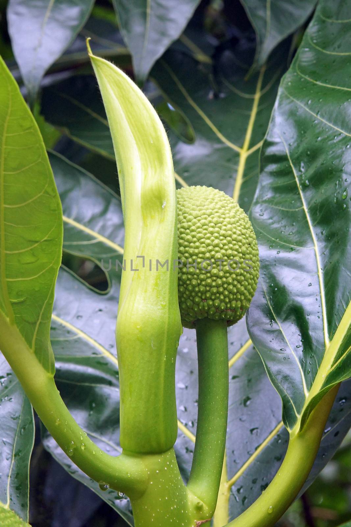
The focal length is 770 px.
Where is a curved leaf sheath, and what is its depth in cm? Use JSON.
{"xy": [143, 255], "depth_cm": 28.0}
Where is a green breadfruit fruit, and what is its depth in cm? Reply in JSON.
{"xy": [208, 246], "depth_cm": 29.8}
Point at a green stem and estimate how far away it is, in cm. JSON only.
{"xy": [211, 411], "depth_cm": 29.3}
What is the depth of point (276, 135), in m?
0.376
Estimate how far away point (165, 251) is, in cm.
28.1
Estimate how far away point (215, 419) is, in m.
0.292
